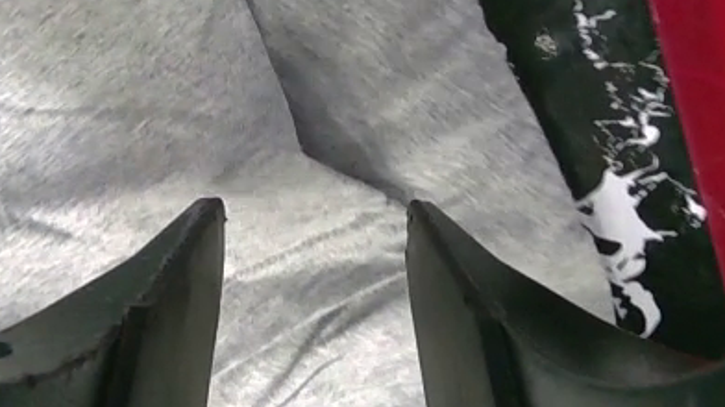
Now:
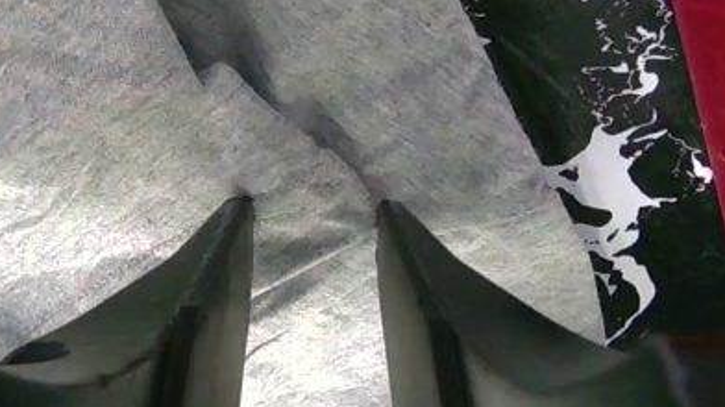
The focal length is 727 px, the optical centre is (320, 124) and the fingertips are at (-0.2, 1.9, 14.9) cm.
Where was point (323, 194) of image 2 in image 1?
[388, 232]
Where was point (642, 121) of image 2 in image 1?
[646, 165]
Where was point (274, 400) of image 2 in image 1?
out of view
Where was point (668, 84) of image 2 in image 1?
[667, 135]
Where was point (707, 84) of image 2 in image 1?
[698, 137]
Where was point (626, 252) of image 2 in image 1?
[634, 279]
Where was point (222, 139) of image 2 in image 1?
[309, 185]
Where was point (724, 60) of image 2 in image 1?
[712, 117]
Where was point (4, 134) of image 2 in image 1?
[141, 173]
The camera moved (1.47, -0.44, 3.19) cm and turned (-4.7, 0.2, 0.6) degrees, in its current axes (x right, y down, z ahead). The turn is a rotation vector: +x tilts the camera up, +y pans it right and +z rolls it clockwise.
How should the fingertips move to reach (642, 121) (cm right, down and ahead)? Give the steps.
In image 1: (646, 165)
Lens distortion: small
With the camera's turn undone = (646, 165) rotated by (4.7, -0.2, -0.6) degrees = (643, 102)
Shift in y = 102 - 121 = -19 px
Pixels from centre = 102 - 124 = -22 px
Depth = (focal length * move down - pixels from centre * move ahead) / shift = (727 * (-0.44) - (-22) * 3.19) / (-19) = (-319.88 - (-70.18)) / (-19) = -249.7 / (-19) = 13.1 cm
Right of the camera = (x - centre x) * depth / focal length = (642 - 320) * 13.1 / 727 = 5.8 cm
Down from the camera = (y - centre y) * depth / focal length = (121 - 124) * 13.1 / 727 = -0.1 cm
Offset = (right, down, depth) - fingertips = (5.8, -0.1, 13.1) - (-0.2, 1.9, 14.9) = (6.0, -2.0, -1.8) cm
Would the fingertips close on that exact spot? no
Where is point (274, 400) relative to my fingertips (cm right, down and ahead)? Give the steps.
In image 1: out of view, so can't triangulate
Depth ≈ 19.1 cm
Right of the camera = (x - centre x) * depth / focal length = (274 - 320) * 19.1 / 727 = -1.2 cm
Down from the camera = (y - centre y) * depth / focal length = (400 - 124) * 19.1 / 727 = 7.3 cm
Offset = (right, down, depth) - fingertips = (-1.2, 7.3, 19.1) - (-0.2, 1.9, 14.9) = (-1.0, 5.4, 4.2) cm
Would the fingertips close on that exact spot? no
